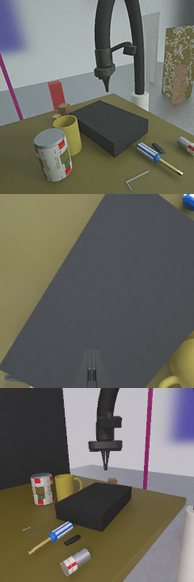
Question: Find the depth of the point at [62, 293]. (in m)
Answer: 0.208 metres.

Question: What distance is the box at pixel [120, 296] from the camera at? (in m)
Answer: 0.211 metres.

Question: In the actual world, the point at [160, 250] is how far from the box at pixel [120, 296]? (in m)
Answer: 0.059 metres.

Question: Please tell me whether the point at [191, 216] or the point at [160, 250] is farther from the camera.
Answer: The point at [191, 216].

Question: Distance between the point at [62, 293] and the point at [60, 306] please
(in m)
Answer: 0.015 metres.

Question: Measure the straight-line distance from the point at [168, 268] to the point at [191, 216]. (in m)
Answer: 0.086 metres.

